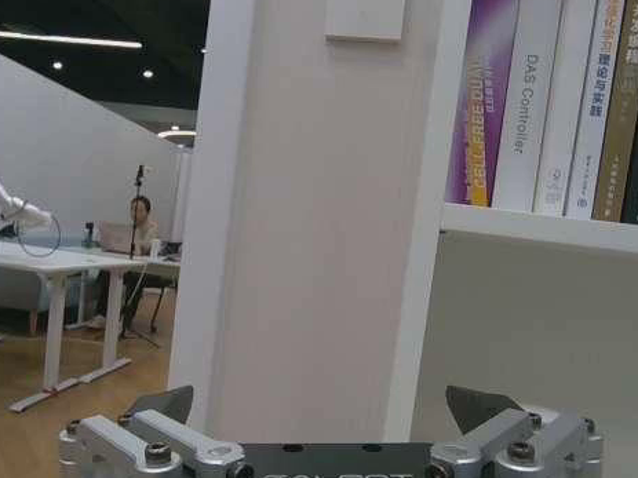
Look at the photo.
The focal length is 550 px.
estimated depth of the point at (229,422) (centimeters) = 64.5
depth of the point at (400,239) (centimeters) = 62.5
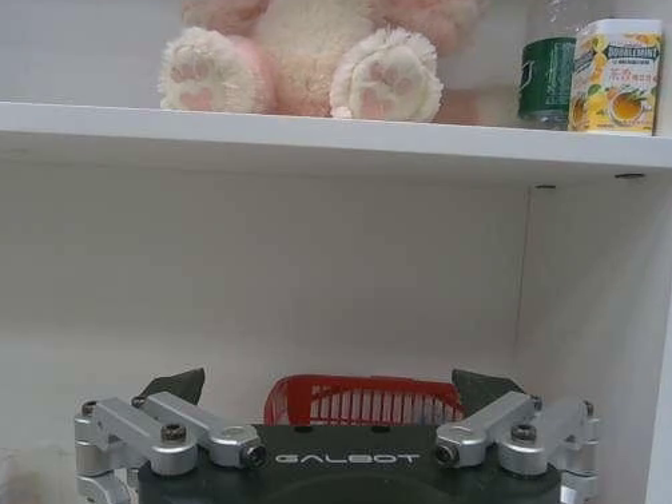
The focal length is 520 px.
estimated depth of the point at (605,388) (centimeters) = 39.4
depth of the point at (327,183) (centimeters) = 55.3
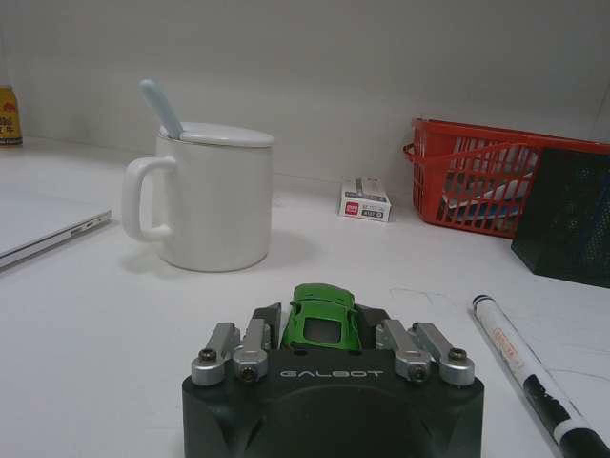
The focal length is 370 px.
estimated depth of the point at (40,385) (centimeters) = 16.1
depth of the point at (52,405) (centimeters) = 15.2
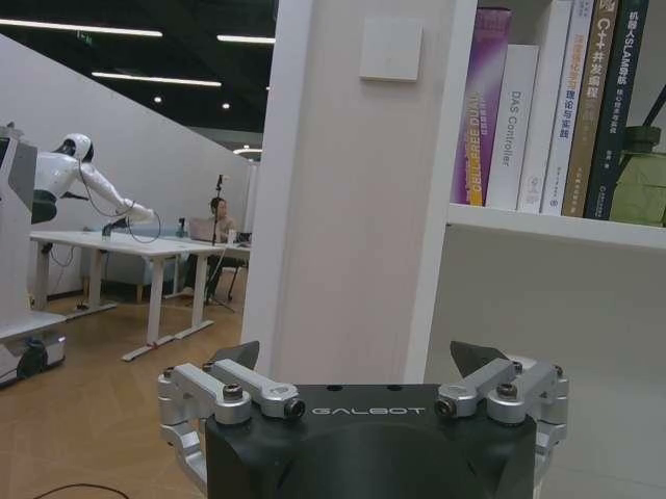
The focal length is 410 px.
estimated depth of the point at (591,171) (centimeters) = 39.7
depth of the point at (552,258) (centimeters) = 57.9
